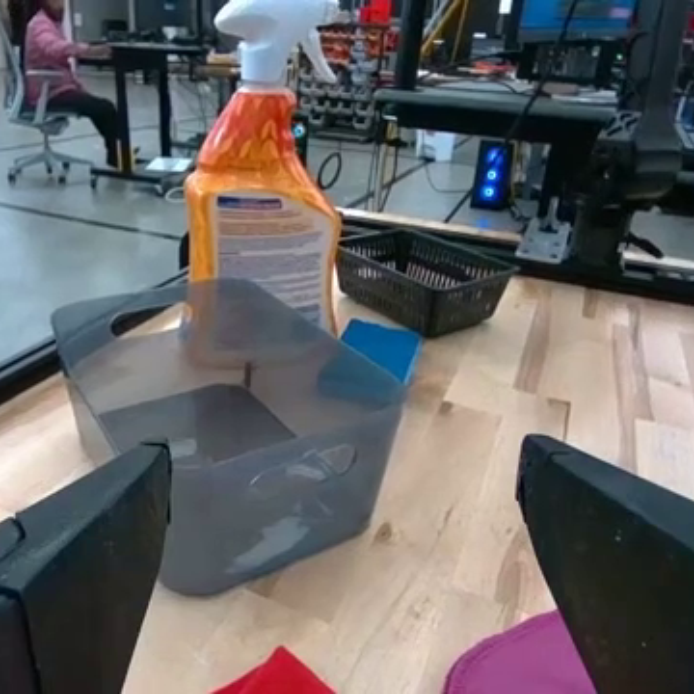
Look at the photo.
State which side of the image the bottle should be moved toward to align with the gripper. Right
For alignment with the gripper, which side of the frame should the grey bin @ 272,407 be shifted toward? Right
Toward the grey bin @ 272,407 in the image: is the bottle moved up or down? Down
